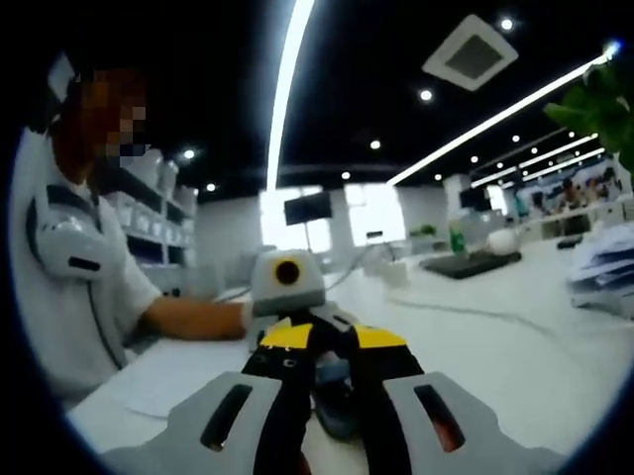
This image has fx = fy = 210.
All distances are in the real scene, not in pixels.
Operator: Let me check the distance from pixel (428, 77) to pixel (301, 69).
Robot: 166 centimeters
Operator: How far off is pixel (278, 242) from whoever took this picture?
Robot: 453 centimeters
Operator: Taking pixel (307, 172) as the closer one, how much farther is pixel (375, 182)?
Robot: 78 centimeters
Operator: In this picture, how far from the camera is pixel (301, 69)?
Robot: 186 centimeters
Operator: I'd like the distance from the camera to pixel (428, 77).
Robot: 203 centimeters
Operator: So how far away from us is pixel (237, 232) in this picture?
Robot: 438 centimeters
